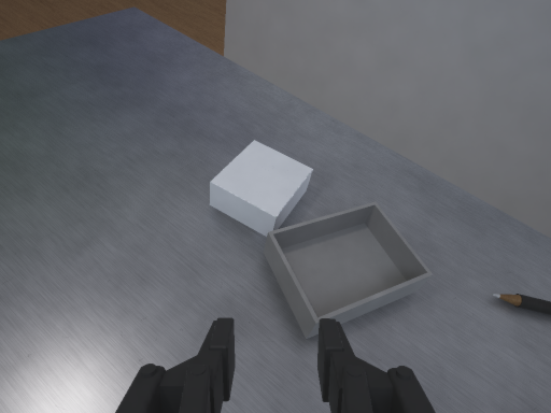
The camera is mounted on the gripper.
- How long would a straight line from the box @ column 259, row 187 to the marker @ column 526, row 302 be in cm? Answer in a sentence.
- The straight-line distance between the box @ column 259, row 187 and the marker @ column 526, row 302 is 31.0 cm.
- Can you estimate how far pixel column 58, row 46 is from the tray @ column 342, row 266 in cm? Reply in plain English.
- Straight-line distance, the tray @ column 342, row 266 to pixel column 58, row 46: 56.9 cm.
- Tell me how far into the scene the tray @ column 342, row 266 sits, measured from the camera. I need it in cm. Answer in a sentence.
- The estimated depth of the tray @ column 342, row 266 from the camera is 37.8 cm.
